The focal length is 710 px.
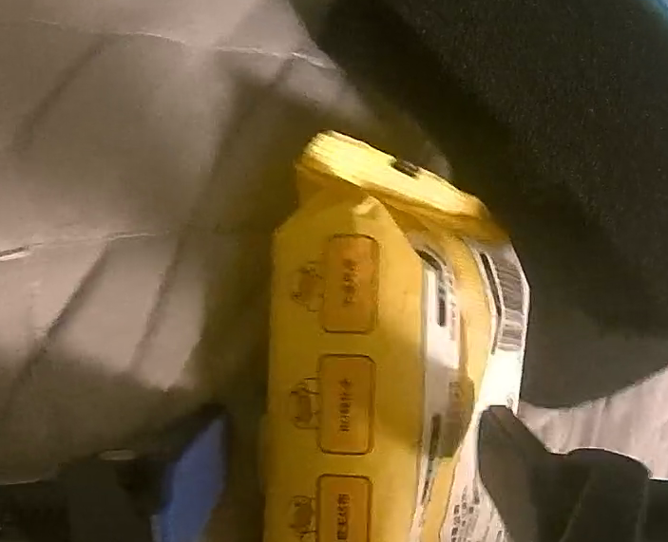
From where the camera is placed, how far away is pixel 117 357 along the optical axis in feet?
0.468

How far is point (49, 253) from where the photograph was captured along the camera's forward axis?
0.433 feet

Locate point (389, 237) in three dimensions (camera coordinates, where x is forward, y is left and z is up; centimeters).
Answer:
(14.0, -1.1, 0.7)

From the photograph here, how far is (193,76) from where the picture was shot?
0.160 meters

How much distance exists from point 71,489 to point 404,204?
9.6 cm

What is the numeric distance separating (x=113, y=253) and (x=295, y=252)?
38 mm

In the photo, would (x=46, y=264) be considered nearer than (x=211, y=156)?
Yes

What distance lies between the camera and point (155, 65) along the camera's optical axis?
0.152m

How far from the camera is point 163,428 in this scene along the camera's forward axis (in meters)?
0.147

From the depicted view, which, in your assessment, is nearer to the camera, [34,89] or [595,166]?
[34,89]

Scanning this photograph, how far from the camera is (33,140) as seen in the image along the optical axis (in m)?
0.129

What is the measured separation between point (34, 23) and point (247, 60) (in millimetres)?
60

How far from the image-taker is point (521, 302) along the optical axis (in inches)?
6.85

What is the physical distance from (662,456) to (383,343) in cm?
36.7

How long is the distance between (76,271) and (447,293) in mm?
76

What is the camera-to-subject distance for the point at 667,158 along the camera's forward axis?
0.553ft

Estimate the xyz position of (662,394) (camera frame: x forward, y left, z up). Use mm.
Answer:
(420, -213, -81)

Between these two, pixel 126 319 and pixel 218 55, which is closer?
pixel 126 319

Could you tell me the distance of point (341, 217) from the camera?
0.142 metres

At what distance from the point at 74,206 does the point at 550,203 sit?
0.370 feet

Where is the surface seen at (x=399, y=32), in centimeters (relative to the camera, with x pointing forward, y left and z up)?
(17.4, -1.7, 6.1)
